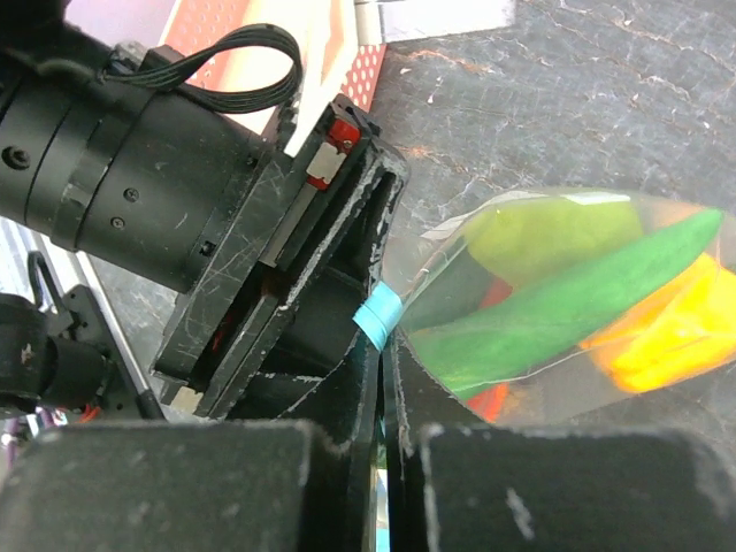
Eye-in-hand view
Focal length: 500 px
When the spot at <286, 406> and the zipper located at <377, 315> are compared by camera distance, the farther is the spot at <286, 406>.
Taking depth into account, the zipper located at <377, 315> and the spot at <45, 205> are 3.6 in apart.
The spot at <45, 205> is at a depth of 5.2 in.
From the viewpoint of this photo, the spot at <244, 184> is 5.6 in away.
